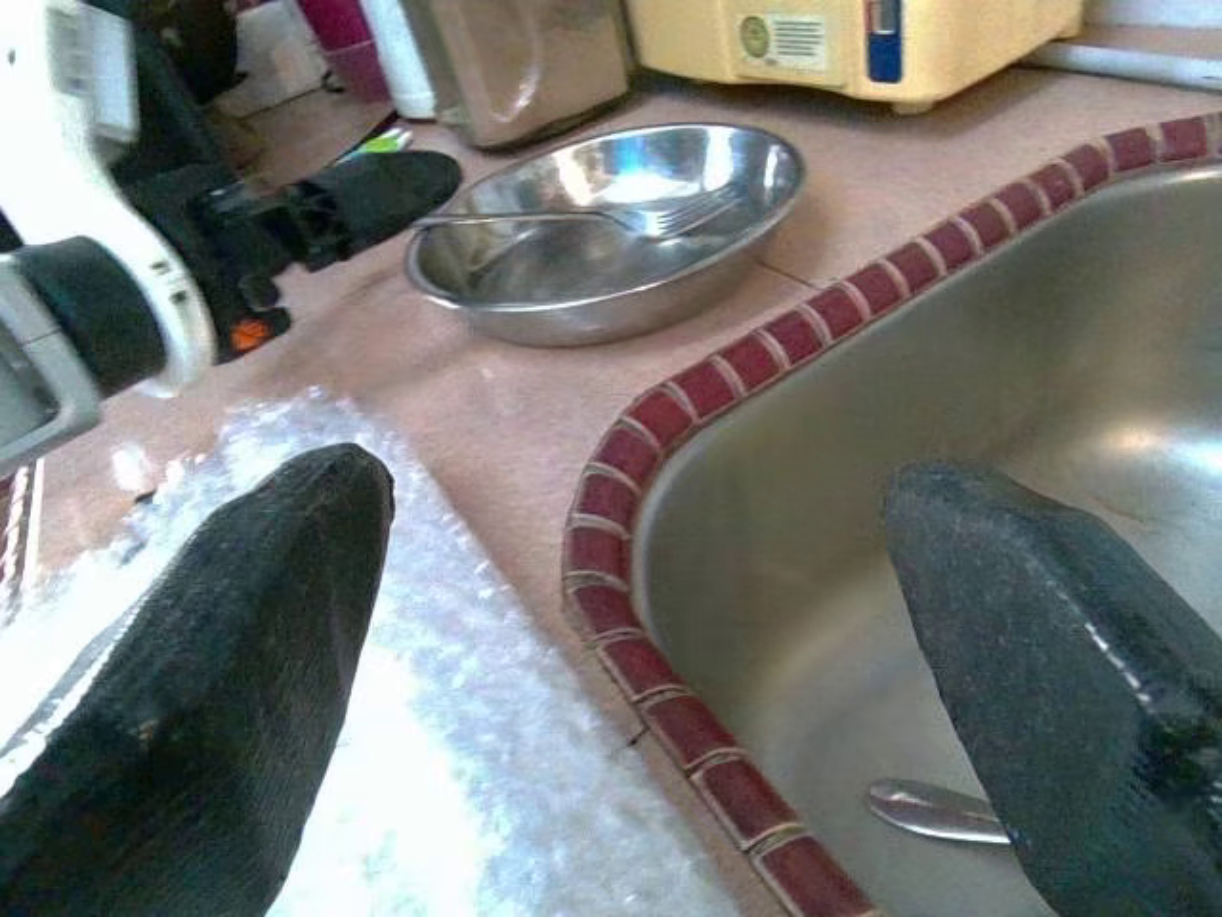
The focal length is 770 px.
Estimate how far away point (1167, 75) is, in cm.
32.0
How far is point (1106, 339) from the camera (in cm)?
32.9
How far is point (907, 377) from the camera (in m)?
0.295
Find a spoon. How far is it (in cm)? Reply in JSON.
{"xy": [938, 810], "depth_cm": 28.4}
